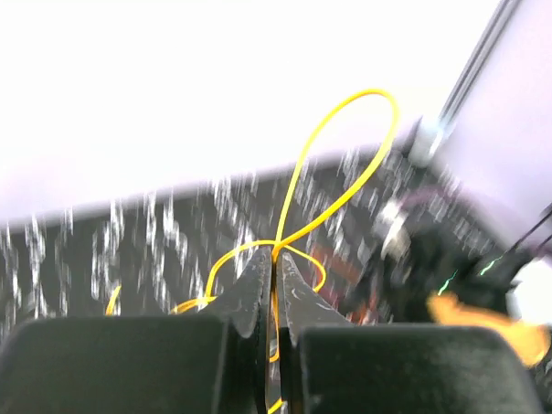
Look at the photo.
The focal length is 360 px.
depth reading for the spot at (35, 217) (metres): 0.745
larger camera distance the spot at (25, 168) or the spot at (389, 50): spot at (389, 50)
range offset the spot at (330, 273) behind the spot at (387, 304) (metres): 0.166
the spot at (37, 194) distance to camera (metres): 0.701
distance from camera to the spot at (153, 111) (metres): 0.655
